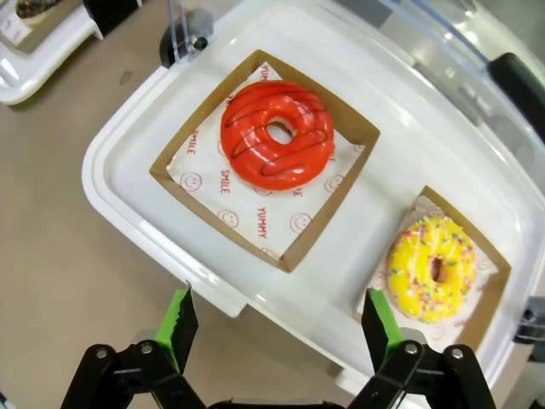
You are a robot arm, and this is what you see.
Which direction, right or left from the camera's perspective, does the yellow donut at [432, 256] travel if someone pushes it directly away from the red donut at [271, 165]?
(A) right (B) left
A
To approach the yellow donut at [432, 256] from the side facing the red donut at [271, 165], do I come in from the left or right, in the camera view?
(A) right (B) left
B
